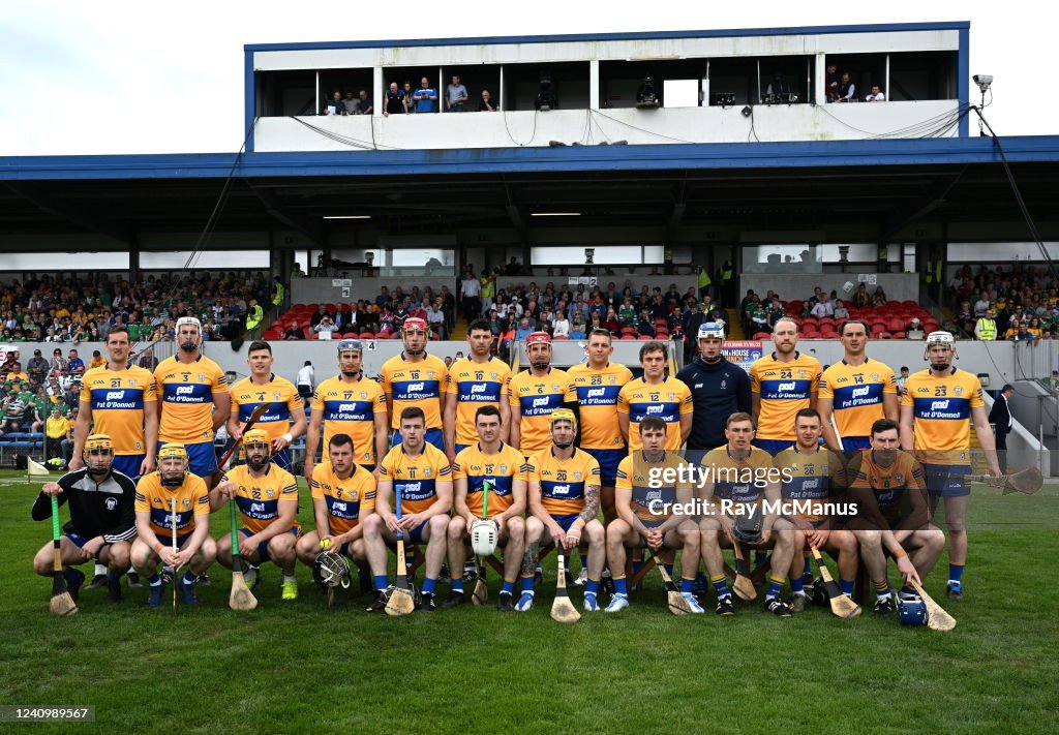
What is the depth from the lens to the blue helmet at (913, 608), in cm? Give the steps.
Opposite edges: (912, 594), (912, 626)
Actual span across the view ≈ 20.8 cm
Apparent span = 626 - 594 = 32 px
Focal length ≈ 980 px
Distance from the camera = focal length * actual span / apparent span = 980 * 20.8 / 32 = 637.0 cm
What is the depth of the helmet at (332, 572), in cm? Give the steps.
Opposite edges: (329, 551), (329, 589)
Actual span across the view ≈ 26.9 cm
Apparent span = 589 - 551 = 38 px
Distance from the camera = focal length * actual span / apparent span = 980 * 26.9 / 38 = 693.7 cm
